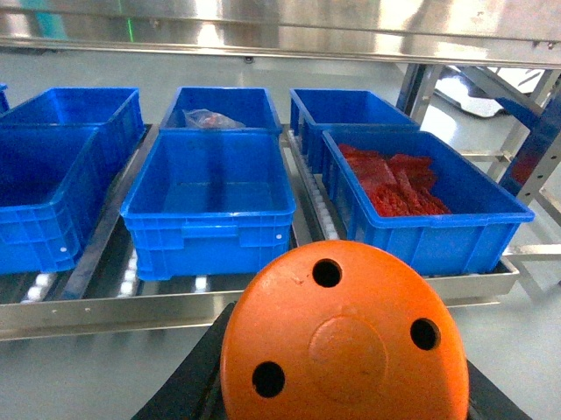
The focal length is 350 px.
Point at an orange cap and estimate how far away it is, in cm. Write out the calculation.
Location: (344, 336)
Edge pixels: (225, 329), (458, 329)
Span in the image = 458 - 225 = 233 px
Actual span ~ 4.5 cm
Depth = focal length * actual span / span in the image = 350 * 4.5 / 233 = 6.8 cm
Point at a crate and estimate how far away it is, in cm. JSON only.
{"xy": [421, 197], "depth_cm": 94.1}
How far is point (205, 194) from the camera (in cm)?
101.9
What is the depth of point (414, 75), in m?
1.292
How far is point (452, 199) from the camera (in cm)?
97.3
